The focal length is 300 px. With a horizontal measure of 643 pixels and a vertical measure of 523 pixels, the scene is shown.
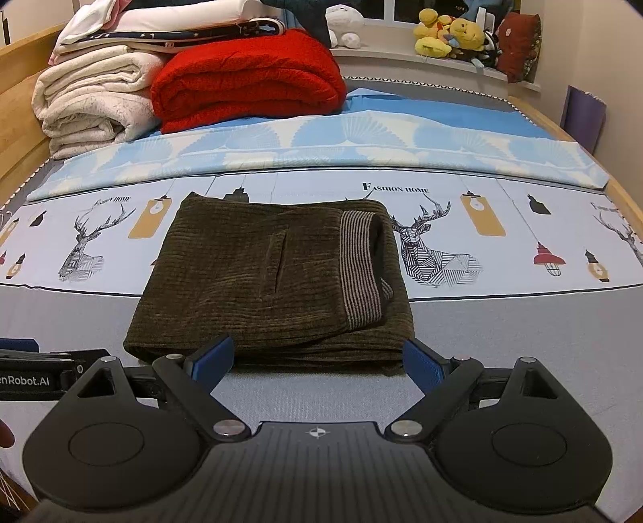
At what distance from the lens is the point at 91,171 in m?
0.63

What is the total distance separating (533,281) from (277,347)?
372 mm

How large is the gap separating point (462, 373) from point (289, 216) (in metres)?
0.34

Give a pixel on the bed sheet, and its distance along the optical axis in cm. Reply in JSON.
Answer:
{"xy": [502, 322], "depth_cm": 32.5}

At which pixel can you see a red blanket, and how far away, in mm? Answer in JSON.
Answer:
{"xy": [249, 84], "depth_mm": 636}

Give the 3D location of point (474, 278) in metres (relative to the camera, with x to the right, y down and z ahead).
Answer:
(0.208, 0.007, 0.373)

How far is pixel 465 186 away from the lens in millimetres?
517

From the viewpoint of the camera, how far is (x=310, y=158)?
0.57 metres

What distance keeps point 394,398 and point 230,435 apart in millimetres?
251

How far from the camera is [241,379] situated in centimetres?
28.4

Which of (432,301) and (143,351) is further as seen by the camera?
(432,301)

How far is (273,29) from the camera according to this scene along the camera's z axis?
61.7 cm

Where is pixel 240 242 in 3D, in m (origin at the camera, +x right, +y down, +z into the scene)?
(-0.102, -0.038, 0.367)

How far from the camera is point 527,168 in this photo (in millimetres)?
566

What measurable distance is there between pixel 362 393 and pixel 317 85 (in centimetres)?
69.1

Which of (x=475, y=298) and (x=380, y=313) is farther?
(x=475, y=298)

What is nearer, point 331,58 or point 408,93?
point 331,58

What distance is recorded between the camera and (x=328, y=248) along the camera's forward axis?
337 millimetres

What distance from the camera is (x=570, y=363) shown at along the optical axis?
274 millimetres
